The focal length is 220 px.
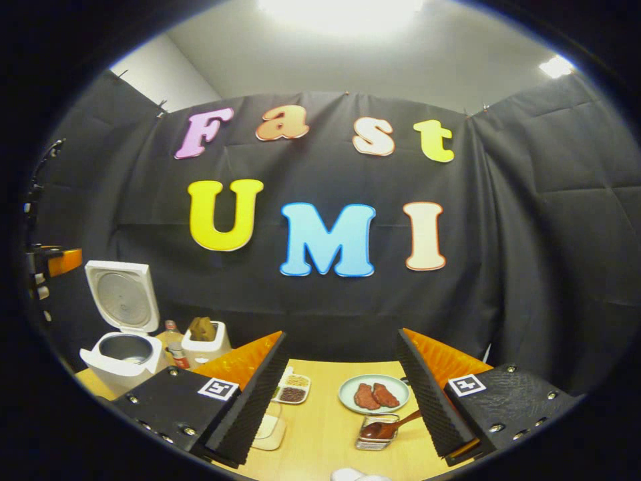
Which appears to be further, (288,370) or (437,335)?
(437,335)

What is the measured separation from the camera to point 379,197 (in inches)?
31.46

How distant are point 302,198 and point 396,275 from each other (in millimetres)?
487

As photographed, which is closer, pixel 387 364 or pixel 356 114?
pixel 387 364

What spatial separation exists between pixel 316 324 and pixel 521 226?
938 millimetres

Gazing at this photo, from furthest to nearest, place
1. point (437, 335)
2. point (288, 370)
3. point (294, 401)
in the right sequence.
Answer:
1. point (437, 335)
2. point (288, 370)
3. point (294, 401)

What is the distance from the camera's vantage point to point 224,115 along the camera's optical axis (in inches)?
33.57

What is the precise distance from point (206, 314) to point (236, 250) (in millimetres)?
342

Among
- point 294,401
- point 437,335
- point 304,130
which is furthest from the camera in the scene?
point 304,130

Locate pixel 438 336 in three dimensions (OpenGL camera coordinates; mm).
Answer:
(481, -454, -716)

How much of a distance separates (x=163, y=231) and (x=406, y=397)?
3.681 ft

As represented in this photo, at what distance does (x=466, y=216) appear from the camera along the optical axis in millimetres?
779

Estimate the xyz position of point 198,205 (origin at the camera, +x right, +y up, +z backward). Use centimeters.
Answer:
(-51.4, 16.7, -79.3)

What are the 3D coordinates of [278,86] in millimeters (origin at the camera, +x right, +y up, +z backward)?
(-304, 1118, -1027)

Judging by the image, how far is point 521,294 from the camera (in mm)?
509

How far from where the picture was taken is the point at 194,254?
2.564 ft

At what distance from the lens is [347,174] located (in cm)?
81.1

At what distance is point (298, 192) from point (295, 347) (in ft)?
2.247

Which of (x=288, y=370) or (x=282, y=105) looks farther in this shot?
(x=282, y=105)

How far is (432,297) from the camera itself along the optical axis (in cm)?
74.0

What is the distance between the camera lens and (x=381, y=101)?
869 millimetres

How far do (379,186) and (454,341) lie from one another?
31.39 inches

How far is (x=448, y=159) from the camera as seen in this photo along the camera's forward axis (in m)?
0.821
